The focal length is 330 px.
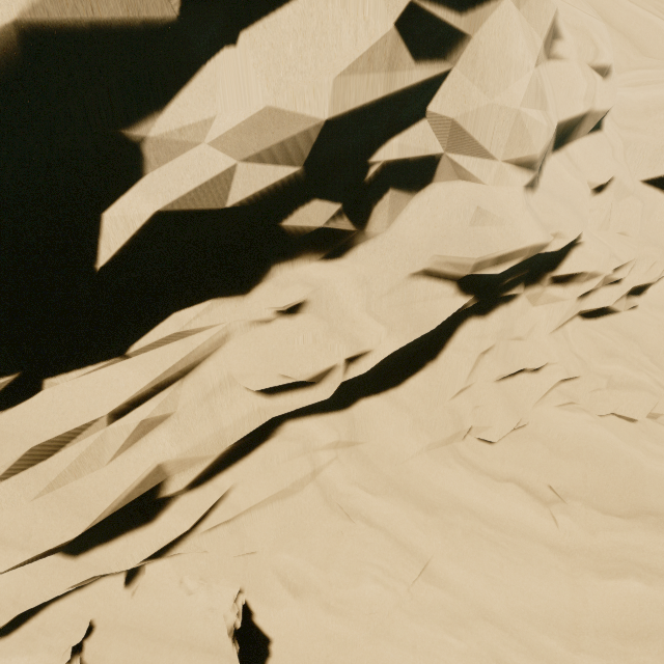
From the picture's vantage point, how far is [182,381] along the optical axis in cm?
540

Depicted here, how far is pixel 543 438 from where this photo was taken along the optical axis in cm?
933

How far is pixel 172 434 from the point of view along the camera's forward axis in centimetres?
552

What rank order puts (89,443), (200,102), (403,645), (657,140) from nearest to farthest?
(200,102) → (89,443) → (403,645) → (657,140)

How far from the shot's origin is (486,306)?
24.4ft

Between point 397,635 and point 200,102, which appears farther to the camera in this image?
point 397,635

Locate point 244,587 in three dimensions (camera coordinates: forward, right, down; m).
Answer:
(7.77, -2.05, 5.98)

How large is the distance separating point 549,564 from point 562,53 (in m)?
11.5

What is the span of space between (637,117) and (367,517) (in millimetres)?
11746

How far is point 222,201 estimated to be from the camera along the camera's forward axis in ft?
13.6

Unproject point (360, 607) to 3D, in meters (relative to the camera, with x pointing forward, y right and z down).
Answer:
(7.23, 0.62, 6.00)

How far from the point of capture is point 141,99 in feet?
10.9

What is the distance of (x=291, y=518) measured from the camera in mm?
7816

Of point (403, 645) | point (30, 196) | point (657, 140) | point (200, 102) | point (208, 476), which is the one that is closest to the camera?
point (30, 196)

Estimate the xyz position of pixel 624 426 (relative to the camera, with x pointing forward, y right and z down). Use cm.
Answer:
(951, 836, 272)

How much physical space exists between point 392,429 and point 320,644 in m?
5.24

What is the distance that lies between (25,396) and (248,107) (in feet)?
16.2

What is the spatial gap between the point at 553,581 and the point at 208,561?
338 inches

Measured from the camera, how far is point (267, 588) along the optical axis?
7.70 meters

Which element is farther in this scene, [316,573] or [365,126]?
[316,573]

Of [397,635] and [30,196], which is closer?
[30,196]

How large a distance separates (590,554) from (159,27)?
1308 centimetres

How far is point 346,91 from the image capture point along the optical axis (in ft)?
12.0
